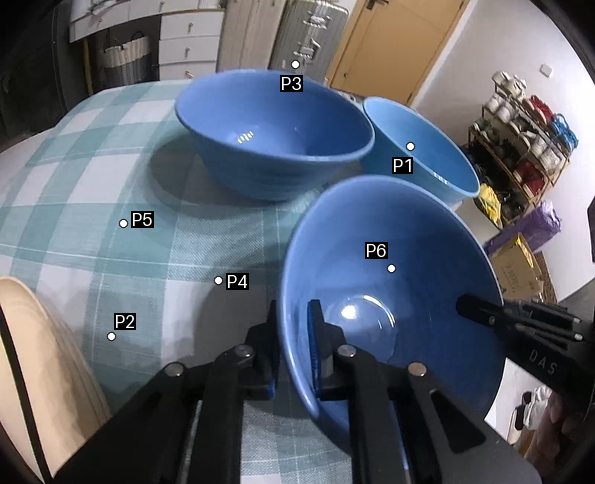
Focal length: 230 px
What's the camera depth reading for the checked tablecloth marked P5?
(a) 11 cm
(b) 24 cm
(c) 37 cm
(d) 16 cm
d

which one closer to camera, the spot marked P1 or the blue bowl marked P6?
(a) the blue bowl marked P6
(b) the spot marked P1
a

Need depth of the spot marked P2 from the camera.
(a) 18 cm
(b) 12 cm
b

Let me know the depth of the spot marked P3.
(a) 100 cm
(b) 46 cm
a

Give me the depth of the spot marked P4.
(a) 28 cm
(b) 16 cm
b

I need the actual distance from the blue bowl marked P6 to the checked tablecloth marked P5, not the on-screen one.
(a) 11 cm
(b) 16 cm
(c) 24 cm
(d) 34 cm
c

